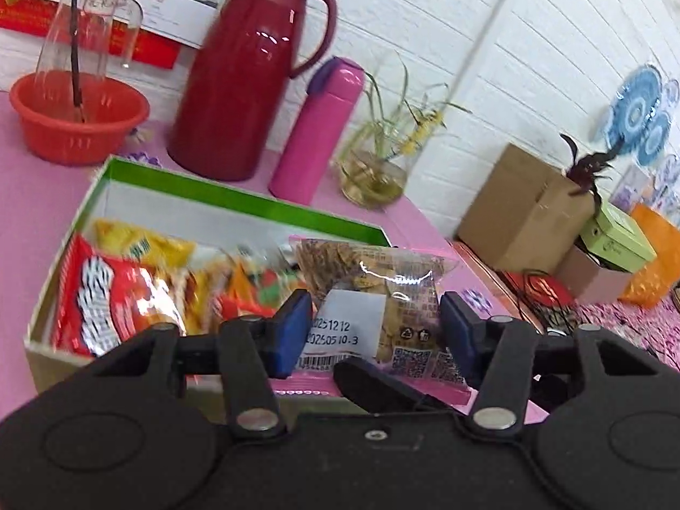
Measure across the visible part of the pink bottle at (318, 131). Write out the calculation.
Real size ≈ 6.0 cm
Opposite edges: (296, 121), (338, 141)
Apparent size = √((338 − 296)² + (141 − 121)²) = 47 px
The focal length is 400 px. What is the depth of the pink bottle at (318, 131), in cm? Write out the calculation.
Distance from the camera = focal length × real size / apparent size = 400 × 6.0 / 47 = 51.1 cm
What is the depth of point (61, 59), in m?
0.329
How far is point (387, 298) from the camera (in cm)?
14.2
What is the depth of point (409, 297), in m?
0.144
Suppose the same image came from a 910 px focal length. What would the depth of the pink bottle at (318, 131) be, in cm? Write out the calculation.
Distance from the camera = focal length × real size / apparent size = 910 × 6.0 / 47 = 116.2 cm
